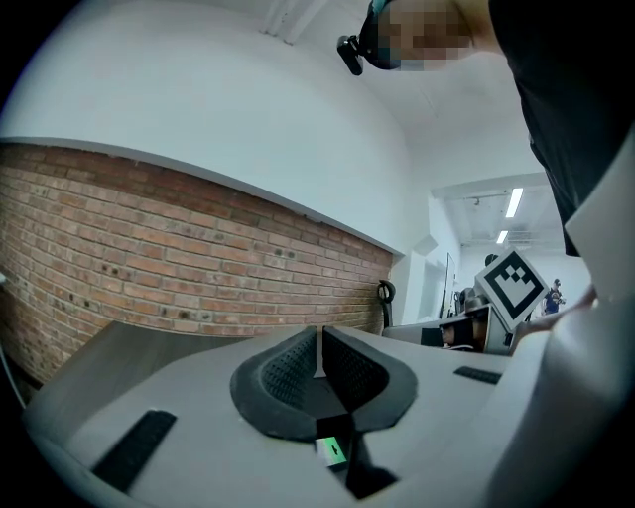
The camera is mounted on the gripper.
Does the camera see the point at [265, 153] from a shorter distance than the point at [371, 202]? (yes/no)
yes
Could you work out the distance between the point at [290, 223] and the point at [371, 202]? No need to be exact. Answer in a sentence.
Measured point to point, the point at [290, 223] and the point at [371, 202] are 536 millimetres apart.
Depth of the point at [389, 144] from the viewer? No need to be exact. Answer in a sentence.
The picture puts the point at [389, 144] at a depth of 1103 millimetres.
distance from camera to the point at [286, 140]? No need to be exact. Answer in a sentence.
Measured from the camera, the point at [286, 140] is 582 millimetres away.
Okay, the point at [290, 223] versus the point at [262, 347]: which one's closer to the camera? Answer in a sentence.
Of the point at [290, 223] and the point at [262, 347], the one in front from the camera's view is the point at [262, 347].
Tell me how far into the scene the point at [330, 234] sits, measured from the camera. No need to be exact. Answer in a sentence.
The scene depth at the point at [330, 234] is 889 millimetres.
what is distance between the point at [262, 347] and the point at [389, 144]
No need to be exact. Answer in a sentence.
The Euclidean distance from the point at [262, 347] to the point at [389, 144] measures 1602 millimetres.
